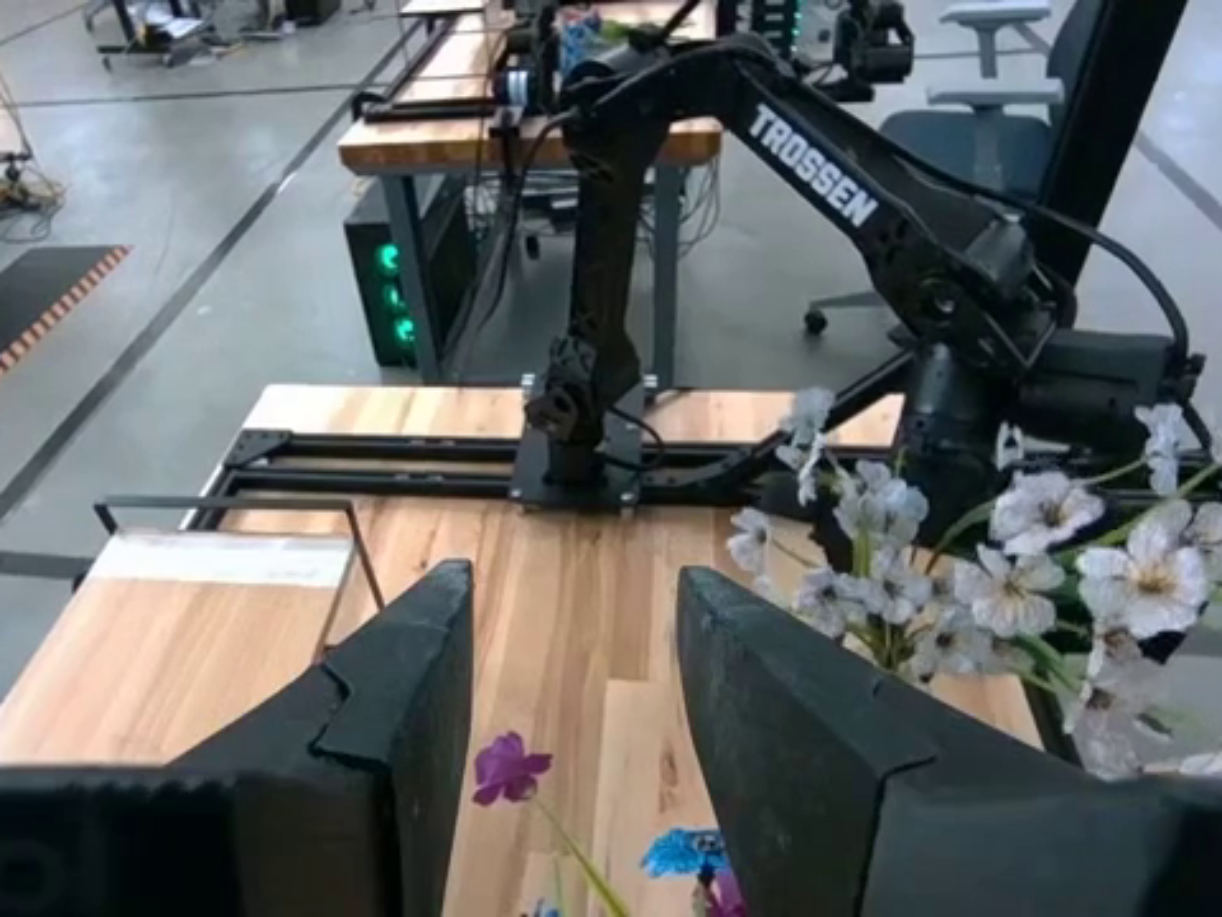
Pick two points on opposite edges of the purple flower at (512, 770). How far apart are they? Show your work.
Real size: about 2.9 cm
Edges: (512, 732), (512, 801)
Apparent size = 801 - 732 = 69 px
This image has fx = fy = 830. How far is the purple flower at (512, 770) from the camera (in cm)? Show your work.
Depth = focal length * real size / apparent size = 830 * 2.9 / 69 = 34.9 cm
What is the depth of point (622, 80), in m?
0.53
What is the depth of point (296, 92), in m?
4.61
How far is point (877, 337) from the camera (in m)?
2.39
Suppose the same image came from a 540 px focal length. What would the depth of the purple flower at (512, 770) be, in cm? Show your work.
Depth = focal length * real size / apparent size = 540 * 2.9 / 69 = 22.7 cm
